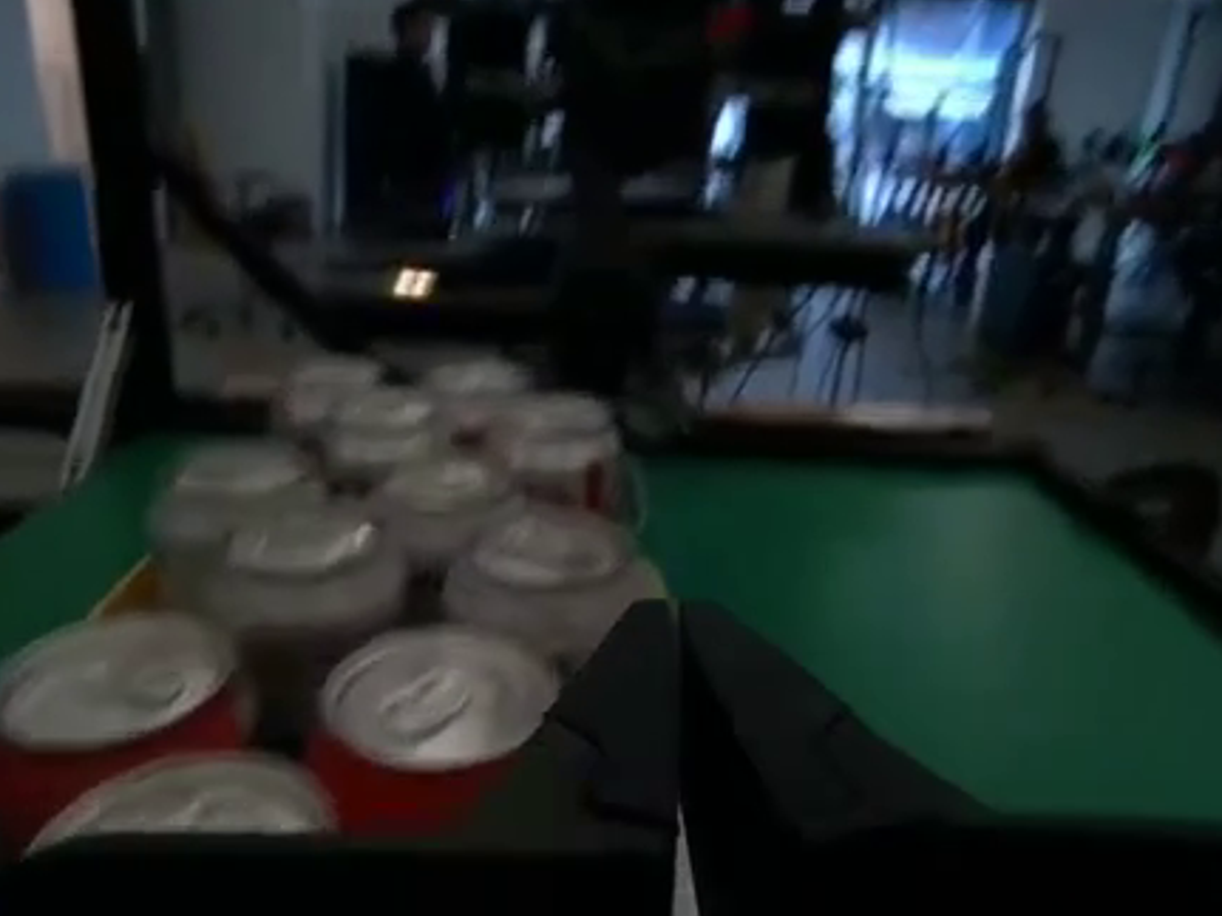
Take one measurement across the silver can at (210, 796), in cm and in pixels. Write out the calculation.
Actual span ~ 4.7 cm
Edges: (69, 805), (321, 790)
Apparent span = sqrt((321 - 69)**2 + (805 - 790)**2) = 252 px
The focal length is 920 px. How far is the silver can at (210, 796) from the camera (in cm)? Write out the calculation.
Distance from the camera = focal length * actual span / apparent span = 920 * 4.7 / 252 = 17.2 cm
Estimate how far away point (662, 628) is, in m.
0.094
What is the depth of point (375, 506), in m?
0.325
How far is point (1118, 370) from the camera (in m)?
3.763
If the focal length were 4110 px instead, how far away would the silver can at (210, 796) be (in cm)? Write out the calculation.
Distance from the camera = focal length * actual span / apparent span = 4110 * 4.7 / 252 = 76.7 cm
